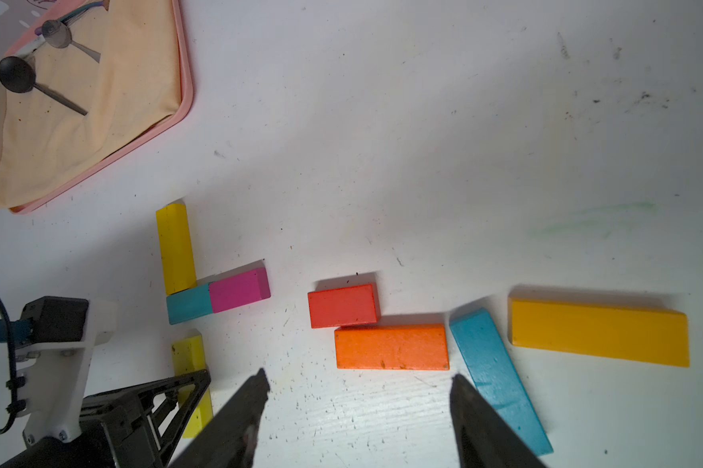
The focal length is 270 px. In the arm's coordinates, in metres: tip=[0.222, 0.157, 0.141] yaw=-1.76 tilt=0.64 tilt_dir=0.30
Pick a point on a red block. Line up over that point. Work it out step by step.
Red block: pixel (342, 305)
Going straight down, the gripper lands at: (406, 318)
Gap right in the picture ~ -0.051 m
Gap up in the picture ~ 0.009 m
Picture right, in the arm's axes = (cos(yaw), sin(yaw)) = (cos(-1.76), sin(-1.76)) = (-0.188, -0.982)
Picture up, in the arm's axes = (-sin(yaw), cos(yaw)) = (0.982, -0.188)
Move = gap right * picture right + gap up * picture up = -0.051 * (-0.188, -0.982) + 0.009 * (0.982, -0.188) = (0.018, 0.048) m
New position = tip + move = (0.222, 0.157) + (0.018, 0.048) = (0.240, 0.205) m
Distance to move = sqrt(0.018**2 + 0.048**2) = 0.051 m
Lined up already (within 0.02 m)? 0.051 >= 0.02, so no
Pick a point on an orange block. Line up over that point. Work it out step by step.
Orange block: pixel (392, 346)
Going straight down, the gripper lands at: (406, 318)
Gap right in the picture ~ -0.009 m
Gap up in the picture ~ -0.019 m
Picture right, in the arm's axes = (cos(yaw), sin(yaw)) = (cos(-1.76), sin(-1.76)) = (-0.188, -0.982)
Picture up, in the arm's axes = (-sin(yaw), cos(yaw)) = (0.982, -0.188)
Move = gap right * picture right + gap up * picture up = -0.009 * (-0.188, -0.982) + (-0.019) * (0.982, -0.188) = (-0.017, 0.012) m
New position = tip + move = (0.222, 0.157) + (-0.017, 0.012) = (0.205, 0.169) m
Distance to move = sqrt((-0.017)**2 + 0.012**2) = 0.021 m
Lined up already (within 0.02 m)? 0.021 >= 0.02, so no
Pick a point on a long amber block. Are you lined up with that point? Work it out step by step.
Long amber block: pixel (598, 332)
Going straight down, the gripper lands at: (406, 318)
Gap right in the picture ~ 0.123 m
Gap up in the picture ~ 0.002 m
Picture right, in the arm's axes = (cos(yaw), sin(yaw)) = (cos(-1.76), sin(-1.76)) = (-0.188, -0.982)
Picture up, in the arm's axes = (-sin(yaw), cos(yaw)) = (0.982, -0.188)
Move = gap right * picture right + gap up * picture up = 0.123 * (-0.188, -0.982) + 0.002 * (0.982, -0.188) = (-0.021, -0.121) m
New position = tip + move = (0.222, 0.157) + (-0.021, -0.121) = (0.201, 0.036) m
Distance to move = sqrt((-0.021)**2 + (-0.121)**2) = 0.123 m
Lined up (within 0.02 m)? 0.123 >= 0.02, so no
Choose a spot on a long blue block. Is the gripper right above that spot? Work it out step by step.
Long blue block: pixel (499, 376)
Going straight down, the gripper lands at: (406, 318)
Gap right in the picture ~ 0.066 m
Gap up in the picture ~ -0.031 m
Picture right, in the arm's axes = (cos(yaw), sin(yaw)) = (cos(-1.76), sin(-1.76)) = (-0.188, -0.982)
Picture up, in the arm's axes = (-sin(yaw), cos(yaw)) = (0.982, -0.188)
Move = gap right * picture right + gap up * picture up = 0.066 * (-0.188, -0.982) + (-0.031) * (0.982, -0.188) = (-0.043, -0.059) m
New position = tip + move = (0.222, 0.157) + (-0.043, -0.059) = (0.179, 0.098) m
Distance to move = sqrt((-0.043)**2 + (-0.059)**2) = 0.073 m
Lined up (within 0.02 m)? 0.073 >= 0.02, so no
